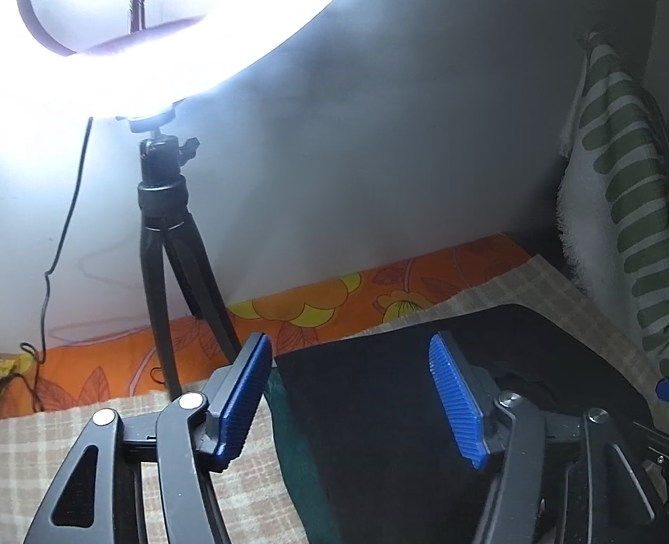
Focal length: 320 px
Q1. Between the surface at column 459, row 392 and the surface at column 284, row 443, what's the distance?
A1. Around 144 millimeters.

Q2. Say the depth of the surface at column 414, row 126.
A2. Around 282 millimeters.

Q3. Find the distance between the surface at column 406, row 442 and the surface at column 190, row 464.
A3. Around 128 millimeters.

Q4. Has the surface at column 348, row 476 got more than 300 millimeters of space between it and the camera?
A4. Nope.

Q5. Estimate the true distance between the surface at column 414, row 126 and the surface at column 169, row 161.
A5. Around 231 millimeters.

Q6. i need the depth for the surface at column 169, row 161
A6. Around 153 millimeters.

